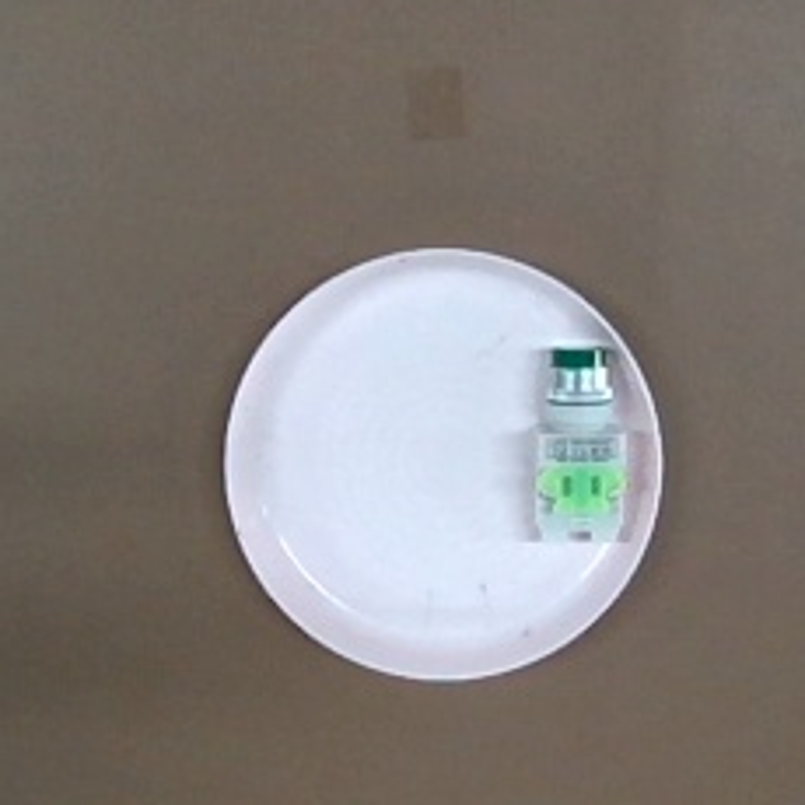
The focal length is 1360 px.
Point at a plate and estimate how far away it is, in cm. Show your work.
Location: (390, 509)
Endpoints: (225, 465), (663, 465)
Apparent span = 663 - 225 = 438 px
True span: about 18.7 cm
Depth = focal length * true span / apparent span = 1360 * 18.7 / 438 = 58.1 cm
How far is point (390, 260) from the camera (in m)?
0.56
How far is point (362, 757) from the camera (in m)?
0.61
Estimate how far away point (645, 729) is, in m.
0.61
